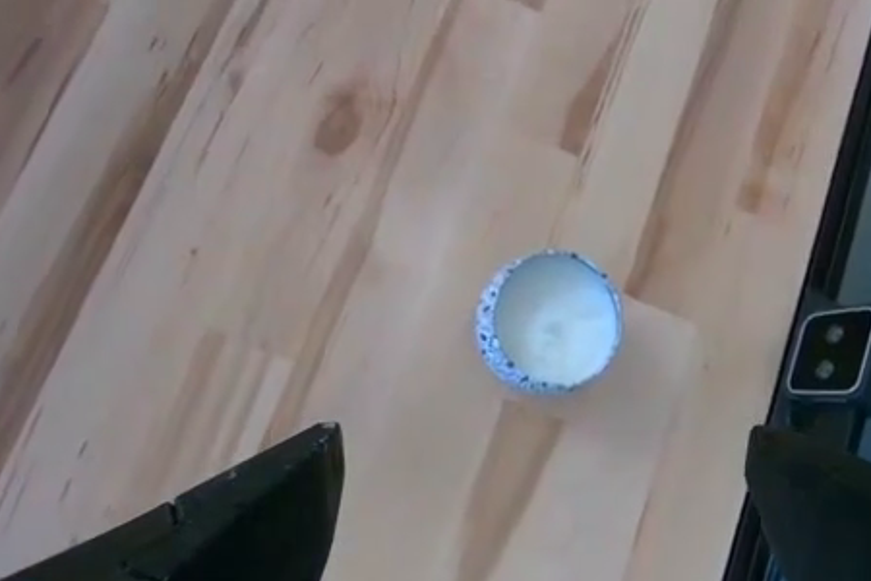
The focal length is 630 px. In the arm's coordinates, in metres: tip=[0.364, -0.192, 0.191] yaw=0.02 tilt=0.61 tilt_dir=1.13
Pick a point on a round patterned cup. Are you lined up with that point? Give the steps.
Round patterned cup: at (548, 318)
Going straight down, the gripper lands at: (389, 467)
Error right in the picture ≈ 0.063 m
Error up in the picture ≈ 0.065 m
Picture right, in the arm's axes = (cos(yaw), sin(yaw)) = (cos(0.02), sin(0.02)) = (1.000, 0.020)
Picture up, in the arm's axes = (-sin(yaw), cos(yaw)) = (-0.020, 1.000)
Move = error right × picture right + error up × picture up = 0.063 × (1.000, 0.020) + 0.065 × (-0.020, 1.000) = (0.062, 0.066) m
Target = tip + move = (0.364, -0.192) + (0.062, 0.066) = (0.426, -0.126) m
Length of the move = √(0.062² + 0.066²) = 0.091 m
Lined up (within 0.02 m)? 0.091 ≥ 0.02, so no
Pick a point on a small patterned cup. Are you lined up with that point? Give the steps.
Small patterned cup: at (562, 260)
Going straight down, the gripper lands at: (389, 467)
Error right in the picture ≈ 0.067 m
Error up in the picture ≈ 0.089 m
Picture right, in the arm's axes = (cos(yaw), sin(yaw)) = (cos(0.02), sin(0.02)) = (1.000, 0.020)
Picture up, in the arm's axes = (-sin(yaw), cos(yaw)) = (-0.020, 1.000)
Move = error right × picture right + error up × picture up = 0.067 × (1.000, 0.020) + 0.089 × (-0.020, 1.000) = (0.065, 0.090) m
Target = tip + move = (0.364, -0.192) + (0.065, 0.090) = (0.429, -0.102) m
Length of the move = √(0.065² + 0.090²) = 0.111 m
Lined up (within 0.02 m)? 0.111 ≥ 0.02, so no
